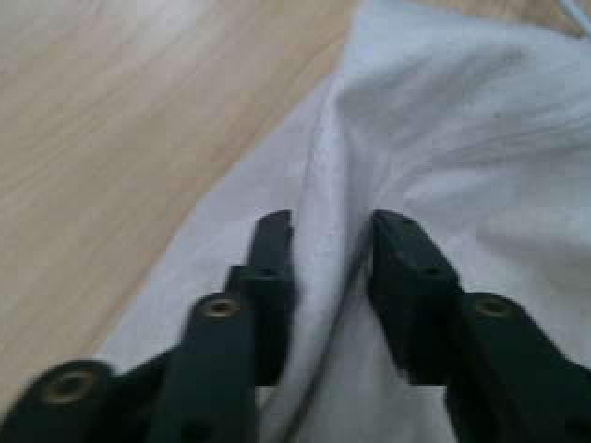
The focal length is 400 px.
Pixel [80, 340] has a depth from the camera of 17.2 centimeters.
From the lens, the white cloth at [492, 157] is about 15.7 centimeters away.
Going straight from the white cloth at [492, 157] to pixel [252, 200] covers 10.1 centimeters.
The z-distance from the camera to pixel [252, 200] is 18.2 centimeters.
